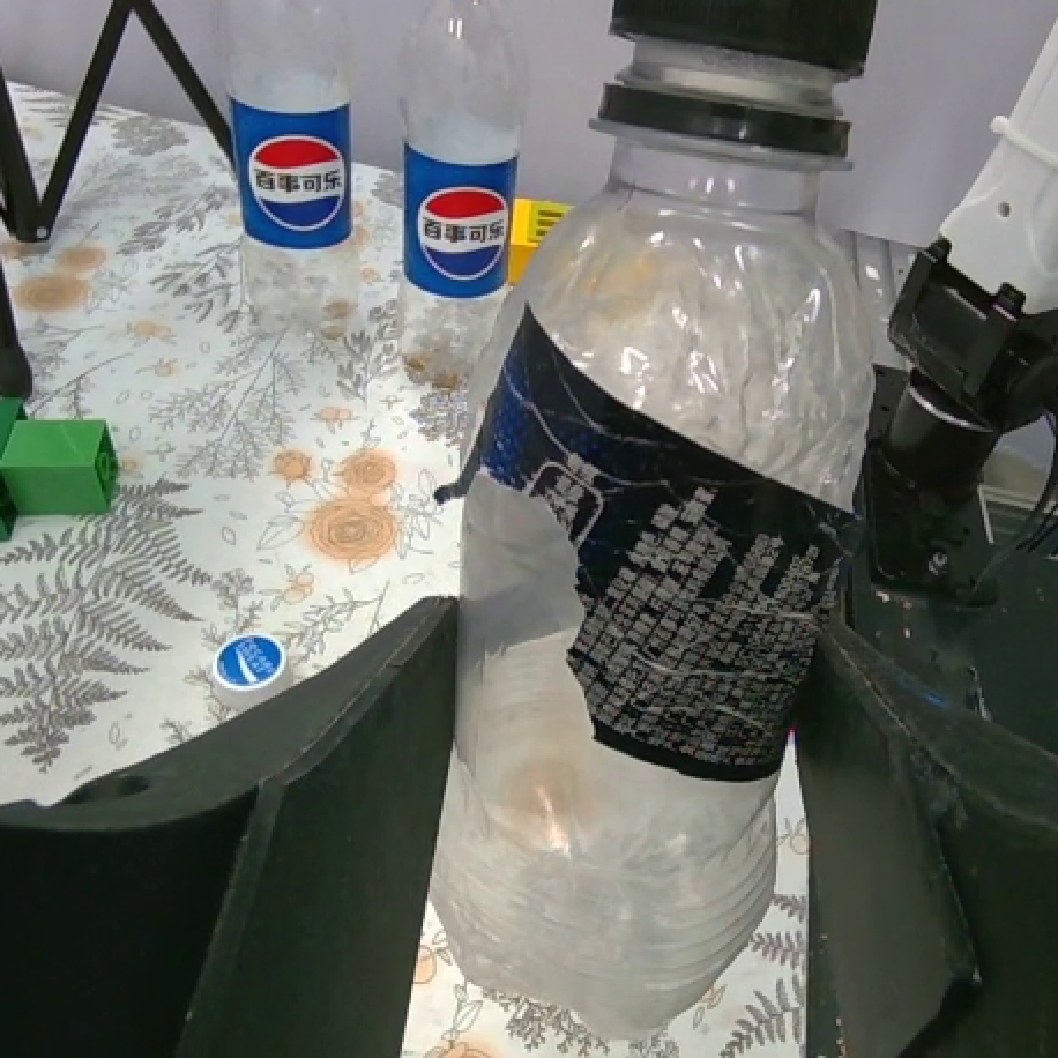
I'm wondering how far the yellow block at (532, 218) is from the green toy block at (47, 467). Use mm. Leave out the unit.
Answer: 353
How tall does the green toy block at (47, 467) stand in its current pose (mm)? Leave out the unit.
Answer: 32
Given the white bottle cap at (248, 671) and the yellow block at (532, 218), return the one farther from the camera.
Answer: yellow block
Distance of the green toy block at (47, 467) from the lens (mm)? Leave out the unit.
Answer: 402
